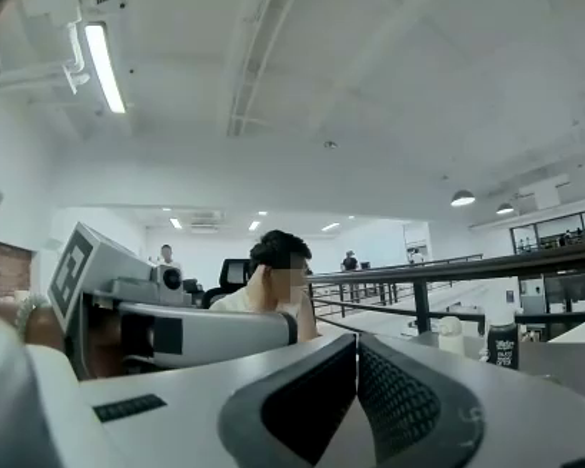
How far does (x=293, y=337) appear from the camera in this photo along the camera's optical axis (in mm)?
114

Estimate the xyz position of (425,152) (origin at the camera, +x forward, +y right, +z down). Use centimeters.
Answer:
(369.5, 262.4, -172.4)

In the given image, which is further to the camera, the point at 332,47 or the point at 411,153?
the point at 411,153

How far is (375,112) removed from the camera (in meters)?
3.033

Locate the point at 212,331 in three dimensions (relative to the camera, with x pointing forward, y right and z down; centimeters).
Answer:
(10.6, -4.2, 4.7)

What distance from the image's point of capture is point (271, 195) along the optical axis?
387.7 cm

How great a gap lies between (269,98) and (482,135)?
3.893 metres

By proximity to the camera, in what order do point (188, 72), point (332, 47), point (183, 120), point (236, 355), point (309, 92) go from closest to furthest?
1. point (236, 355)
2. point (332, 47)
3. point (188, 72)
4. point (309, 92)
5. point (183, 120)

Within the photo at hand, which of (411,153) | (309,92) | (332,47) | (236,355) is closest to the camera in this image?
(236,355)

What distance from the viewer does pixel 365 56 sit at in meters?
2.144

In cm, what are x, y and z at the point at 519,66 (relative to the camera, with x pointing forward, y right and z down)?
(142.1, 285.7, -240.8)

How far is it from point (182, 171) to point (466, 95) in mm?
4731

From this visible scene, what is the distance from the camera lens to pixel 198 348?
10.3 centimetres

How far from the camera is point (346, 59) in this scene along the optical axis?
2229 millimetres

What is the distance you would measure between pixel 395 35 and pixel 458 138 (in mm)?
2507

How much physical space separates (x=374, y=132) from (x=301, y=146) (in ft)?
4.363

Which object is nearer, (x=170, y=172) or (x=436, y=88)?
(x=436, y=88)

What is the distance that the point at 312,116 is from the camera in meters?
3.253

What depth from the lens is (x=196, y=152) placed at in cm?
357.6

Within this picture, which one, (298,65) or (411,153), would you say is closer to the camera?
(298,65)

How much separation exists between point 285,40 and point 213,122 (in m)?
1.725

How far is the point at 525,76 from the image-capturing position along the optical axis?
1487mm

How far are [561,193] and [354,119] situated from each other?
212.16 inches
